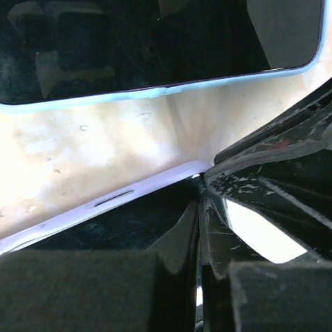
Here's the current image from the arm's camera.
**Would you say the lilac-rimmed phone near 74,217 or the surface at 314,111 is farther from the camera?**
The lilac-rimmed phone near 74,217.

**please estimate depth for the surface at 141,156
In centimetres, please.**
Maybe 14.6 cm.

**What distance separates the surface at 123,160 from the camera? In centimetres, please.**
Depth: 14.4 cm.

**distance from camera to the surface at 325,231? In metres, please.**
Around 0.100 m.

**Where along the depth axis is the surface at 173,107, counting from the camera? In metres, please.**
Looks like 0.141 m.

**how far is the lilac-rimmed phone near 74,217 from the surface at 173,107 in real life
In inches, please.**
Estimated: 2.7 in.

